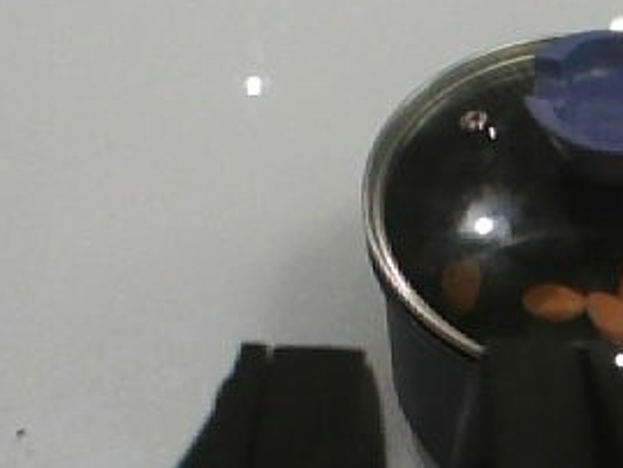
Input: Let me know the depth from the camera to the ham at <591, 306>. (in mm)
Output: I'd say 358 millimeters.
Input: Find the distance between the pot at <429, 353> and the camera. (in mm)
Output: Estimated at 371 millimeters.
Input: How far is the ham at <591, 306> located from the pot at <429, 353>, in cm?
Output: I get 5.5 centimeters.
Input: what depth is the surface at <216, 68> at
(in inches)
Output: 24.8 inches.
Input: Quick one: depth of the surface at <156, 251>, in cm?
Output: The depth is 53.0 centimeters.
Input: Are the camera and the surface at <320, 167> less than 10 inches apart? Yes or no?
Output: no
